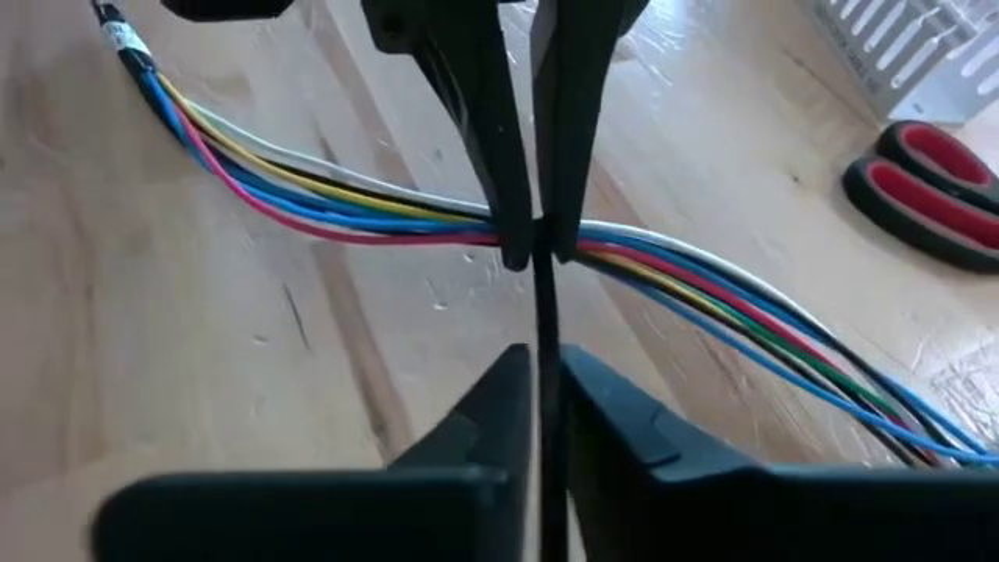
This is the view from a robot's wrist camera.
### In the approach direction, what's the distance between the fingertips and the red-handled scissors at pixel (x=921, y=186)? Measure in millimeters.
Approx. 114 millimeters.

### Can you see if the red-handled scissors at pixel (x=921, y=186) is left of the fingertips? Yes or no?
No.

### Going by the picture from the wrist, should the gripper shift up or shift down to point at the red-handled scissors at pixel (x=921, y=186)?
Up.

